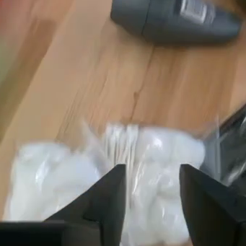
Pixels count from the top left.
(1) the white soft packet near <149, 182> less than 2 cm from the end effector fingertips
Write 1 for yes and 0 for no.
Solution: 0
